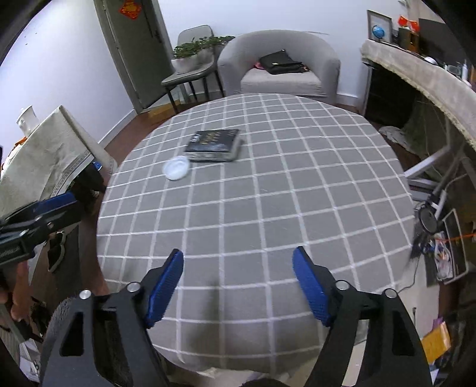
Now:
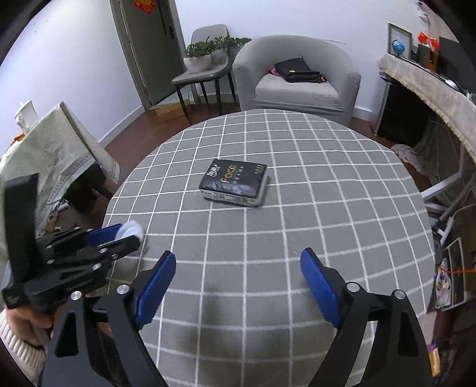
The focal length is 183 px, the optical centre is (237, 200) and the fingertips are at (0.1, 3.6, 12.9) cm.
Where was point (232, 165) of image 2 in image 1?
[210, 132]
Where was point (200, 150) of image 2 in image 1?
[187, 129]
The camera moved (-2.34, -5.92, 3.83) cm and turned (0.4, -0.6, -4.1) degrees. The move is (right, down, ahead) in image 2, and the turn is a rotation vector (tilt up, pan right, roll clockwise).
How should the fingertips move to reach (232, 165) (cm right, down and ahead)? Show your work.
Same point in image 1: (210, 132)
Lens distortion: too large to triangulate
Depth ≈ 22.4 cm
Right of the camera = (x - centre x) * depth / focal length = (232 - 237) * 22.4 / 183 = -0.6 cm
Down from the camera = (y - centre y) * depth / focal length = (165 - 200) * 22.4 / 183 = -4.3 cm
Offset = (right, down, depth) - fingertips = (-0.6, -4.3, 22.4) - (0.1, 3.6, 12.9) = (-0.7, -7.9, 9.5) cm
Would closing now pinch that exact spot? no
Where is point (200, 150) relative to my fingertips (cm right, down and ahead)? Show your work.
Same point in image 1: (187, 129)
Lens distortion: too large to triangulate
Depth ≈ 29.4 cm
Right of the camera ≈ -6.2 cm
Down from the camera ≈ -8.4 cm
Offset = (right, down, depth) - fingertips = (-6.2, -8.4, 29.4) - (0.1, 3.6, 12.9) = (-6.3, -12.0, 16.5) cm
Would closing now pinch that exact spot? no
